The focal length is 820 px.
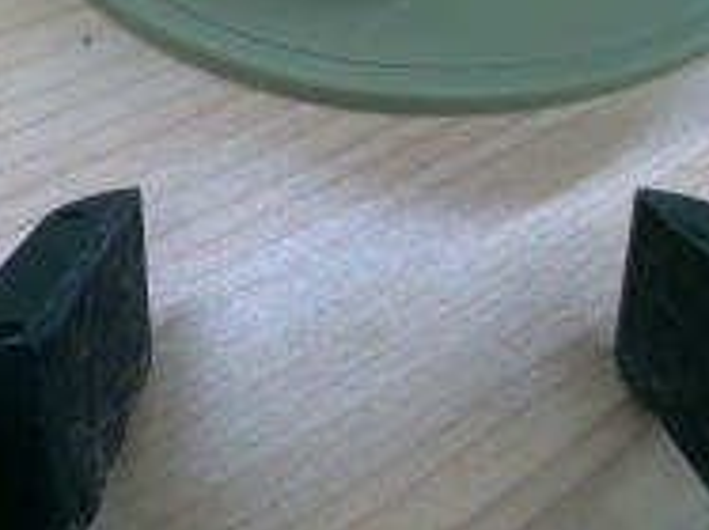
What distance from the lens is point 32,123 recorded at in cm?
11.9

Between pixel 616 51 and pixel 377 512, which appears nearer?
pixel 377 512

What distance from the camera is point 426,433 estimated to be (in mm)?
103

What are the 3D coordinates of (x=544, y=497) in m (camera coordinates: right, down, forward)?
(0.022, 0.027, 0.100)

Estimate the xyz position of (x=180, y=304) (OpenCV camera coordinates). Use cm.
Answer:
(-2.3, 0.5, 10.8)

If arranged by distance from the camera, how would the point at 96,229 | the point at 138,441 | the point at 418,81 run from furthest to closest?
the point at 418,81, the point at 138,441, the point at 96,229

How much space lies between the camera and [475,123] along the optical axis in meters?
0.124

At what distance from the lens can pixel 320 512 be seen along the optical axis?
98 millimetres

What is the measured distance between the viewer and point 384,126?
123 mm

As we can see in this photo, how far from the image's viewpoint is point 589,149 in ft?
0.402

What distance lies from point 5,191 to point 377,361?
5.8 centimetres

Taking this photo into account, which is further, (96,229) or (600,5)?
(600,5)

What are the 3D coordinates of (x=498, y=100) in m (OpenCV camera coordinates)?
(0.021, -0.025, 0.122)

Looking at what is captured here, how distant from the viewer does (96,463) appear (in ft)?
0.245

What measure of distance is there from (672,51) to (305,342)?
7.3 centimetres

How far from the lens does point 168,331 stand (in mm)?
106

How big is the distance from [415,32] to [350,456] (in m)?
0.065

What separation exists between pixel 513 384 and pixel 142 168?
59 mm

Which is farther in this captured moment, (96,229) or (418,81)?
(418,81)

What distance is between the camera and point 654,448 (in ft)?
0.341

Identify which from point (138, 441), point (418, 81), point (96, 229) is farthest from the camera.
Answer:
point (418, 81)

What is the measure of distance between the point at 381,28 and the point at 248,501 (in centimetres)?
7.2

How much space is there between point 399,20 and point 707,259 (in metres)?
0.067
